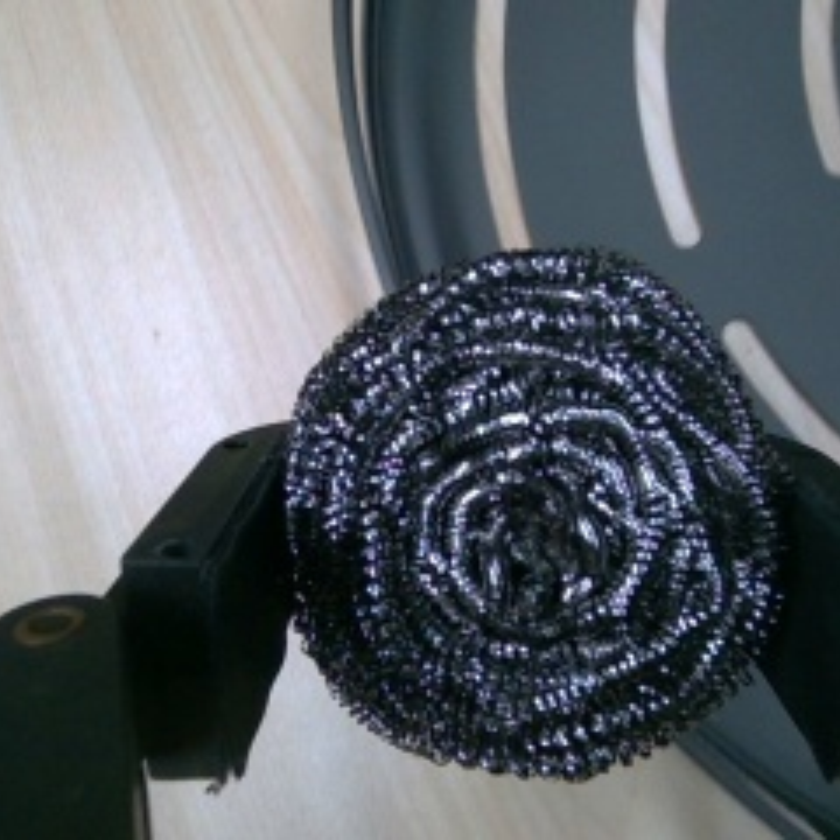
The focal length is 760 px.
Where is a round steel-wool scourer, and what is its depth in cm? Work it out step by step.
Position in the image: (533, 467)
Endpoints: (533, 253), (533, 771)
Span in pixels = 771 - 253 = 518 px
True span ≈ 4.9 cm
Depth = focal length × true span / span in pixels = 760 × 4.9 / 518 = 7.2 cm
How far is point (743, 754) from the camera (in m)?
0.173
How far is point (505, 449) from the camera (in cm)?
7.0
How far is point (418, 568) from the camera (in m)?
0.071
